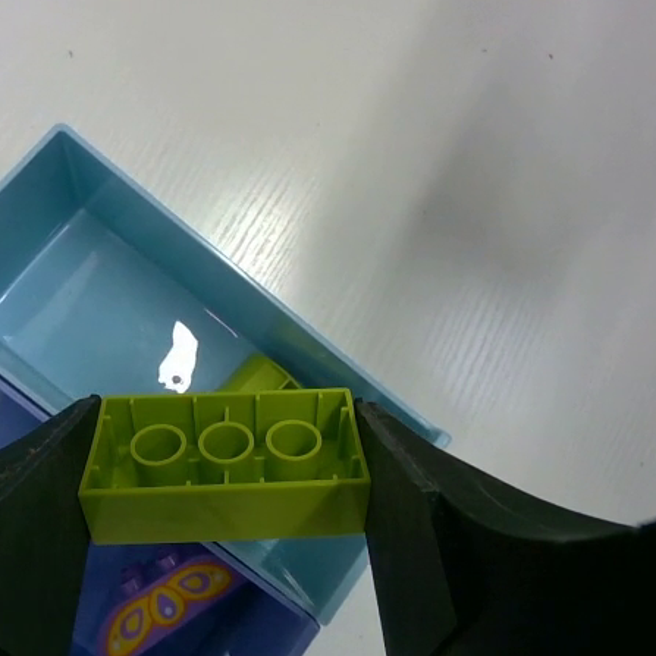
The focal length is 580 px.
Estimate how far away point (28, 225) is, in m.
0.217
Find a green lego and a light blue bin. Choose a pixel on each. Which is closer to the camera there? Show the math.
Green lego: at (198, 467), depth ≈ 13.6 cm
Light blue bin: at (71, 282), depth ≈ 24.5 cm
Compare the depths: 13.6 < 24.5
Answer: green lego
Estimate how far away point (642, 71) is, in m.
0.318
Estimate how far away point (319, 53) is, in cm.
28.4
